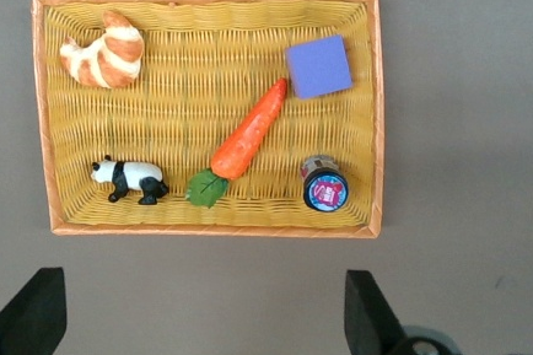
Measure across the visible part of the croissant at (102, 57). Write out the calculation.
Physical size ~ 9.7 cm
Opposite edges: (73, 77), (139, 32)
Size in pixels = sqrt((139 - 73)**2 + (77 - 32)**2) = 80 px
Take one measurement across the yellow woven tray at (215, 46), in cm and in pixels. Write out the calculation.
Physical size ~ 39.8 cm
Opposite edges: (39, 114), (382, 114)
Size in pixels = 382 - 39 = 343 px
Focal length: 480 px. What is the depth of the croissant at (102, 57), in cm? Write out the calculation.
Depth = focal length * physical size / size in pixels = 480 * 9.7 / 80 = 58.2 cm
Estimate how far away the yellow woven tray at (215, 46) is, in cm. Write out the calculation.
Depth = focal length * physical size / size in pixels = 480 * 39.8 / 343 = 55.7 cm
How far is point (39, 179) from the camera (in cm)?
62.9
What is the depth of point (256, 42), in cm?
59.4
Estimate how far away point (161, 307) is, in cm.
64.1
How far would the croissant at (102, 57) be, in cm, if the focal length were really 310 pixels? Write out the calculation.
Depth = focal length * physical size / size in pixels = 310 * 9.7 / 80 = 37.6 cm
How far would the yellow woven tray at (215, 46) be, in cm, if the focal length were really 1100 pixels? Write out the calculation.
Depth = focal length * physical size / size in pixels = 1100 * 39.8 / 343 = 127.6 cm
